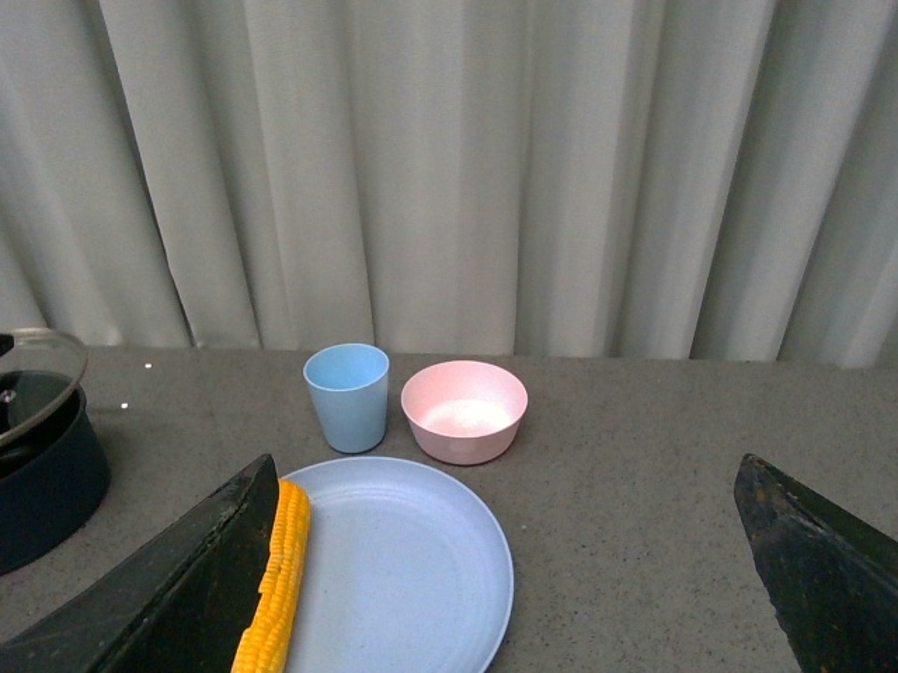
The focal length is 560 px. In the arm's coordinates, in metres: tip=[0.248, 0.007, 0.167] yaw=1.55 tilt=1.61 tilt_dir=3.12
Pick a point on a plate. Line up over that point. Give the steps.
Plate: at (409, 562)
Where the gripper would land: below the picture
Offset right in the picture ≈ -0.047 m
Offset up in the picture ≈ 0.215 m
Picture right, in the arm's axes = (cos(yaw), sin(yaw)) = (cos(1.55), sin(1.55)) = (0.021, 1.000)
Picture up, in the arm's axes = (-sin(yaw), cos(yaw)) = (-1.000, 0.021)
Move = offset right * picture right + offset up * picture up = -0.047 * (0.021, 1.000) + 0.215 * (-1.000, 0.021) = (-0.216, -0.042) m
Goal = tip + move = (0.248, 0.007) + (-0.216, -0.042) = (0.032, -0.035) m
Length of the move = sqrt((-0.216)^2 + (-0.042)^2) = 0.220 m
Already lined up (within 0.02 m)? 0.220 >= 0.02, so no
